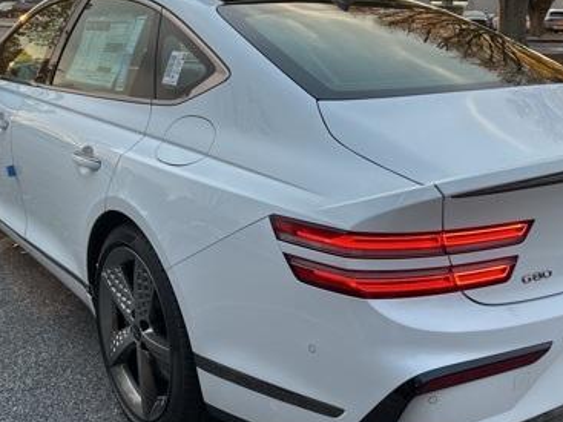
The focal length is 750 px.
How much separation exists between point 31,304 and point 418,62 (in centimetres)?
241

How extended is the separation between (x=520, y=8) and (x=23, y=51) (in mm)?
13299

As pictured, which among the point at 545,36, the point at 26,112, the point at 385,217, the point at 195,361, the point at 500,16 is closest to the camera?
the point at 385,217

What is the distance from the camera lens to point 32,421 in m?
2.88

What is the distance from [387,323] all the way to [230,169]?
692mm

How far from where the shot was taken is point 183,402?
245 cm

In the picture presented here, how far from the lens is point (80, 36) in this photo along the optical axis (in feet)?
11.0

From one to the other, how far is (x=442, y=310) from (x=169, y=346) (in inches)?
39.6

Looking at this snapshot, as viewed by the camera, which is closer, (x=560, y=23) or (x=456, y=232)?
(x=456, y=232)

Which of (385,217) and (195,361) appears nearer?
(385,217)

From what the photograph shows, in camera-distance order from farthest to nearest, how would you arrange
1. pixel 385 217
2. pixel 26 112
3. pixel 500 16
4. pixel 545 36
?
pixel 545 36 → pixel 500 16 → pixel 26 112 → pixel 385 217

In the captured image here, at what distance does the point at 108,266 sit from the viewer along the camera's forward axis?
9.22 ft

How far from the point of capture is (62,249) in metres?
3.26

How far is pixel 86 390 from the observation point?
3112 mm

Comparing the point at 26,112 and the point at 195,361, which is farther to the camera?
the point at 26,112

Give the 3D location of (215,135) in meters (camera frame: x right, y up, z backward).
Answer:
(-0.20, 0.23, -2.34)

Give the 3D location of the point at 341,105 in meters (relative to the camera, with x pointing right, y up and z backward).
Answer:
(0.17, 0.31, -2.15)

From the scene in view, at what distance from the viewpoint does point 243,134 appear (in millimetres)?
2248

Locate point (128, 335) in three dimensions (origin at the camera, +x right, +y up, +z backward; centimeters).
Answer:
(-55, -45, -278)

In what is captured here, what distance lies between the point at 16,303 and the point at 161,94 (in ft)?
5.99

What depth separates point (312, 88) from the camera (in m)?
2.22

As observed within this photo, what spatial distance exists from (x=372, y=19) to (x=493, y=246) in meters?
1.35

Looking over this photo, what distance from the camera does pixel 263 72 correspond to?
2.29m
